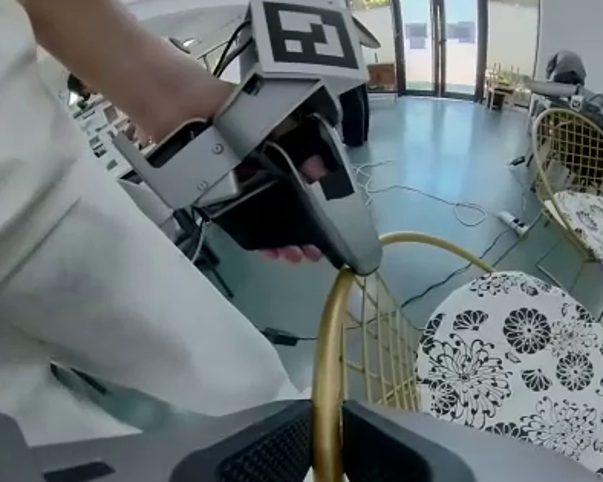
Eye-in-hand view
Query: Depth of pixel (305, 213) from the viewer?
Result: 16.2 centimetres
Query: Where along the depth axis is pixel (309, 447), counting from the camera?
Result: 8.1 centimetres
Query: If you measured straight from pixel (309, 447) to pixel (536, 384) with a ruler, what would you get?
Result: 40.7 centimetres
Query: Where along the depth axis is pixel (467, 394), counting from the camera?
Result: 23.2 centimetres
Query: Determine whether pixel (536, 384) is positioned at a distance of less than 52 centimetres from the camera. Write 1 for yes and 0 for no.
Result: 1
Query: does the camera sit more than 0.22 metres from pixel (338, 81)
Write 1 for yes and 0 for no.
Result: 0
